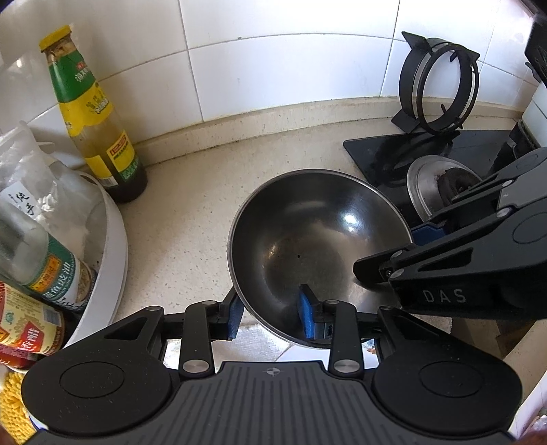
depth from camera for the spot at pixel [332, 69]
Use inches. 13 inches
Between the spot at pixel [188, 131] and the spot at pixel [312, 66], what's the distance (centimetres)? 21 centimetres
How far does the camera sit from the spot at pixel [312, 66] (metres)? 0.33 metres
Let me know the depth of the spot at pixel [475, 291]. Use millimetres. 68 millimetres
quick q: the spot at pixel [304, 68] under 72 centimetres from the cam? Yes
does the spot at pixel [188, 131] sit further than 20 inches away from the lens No
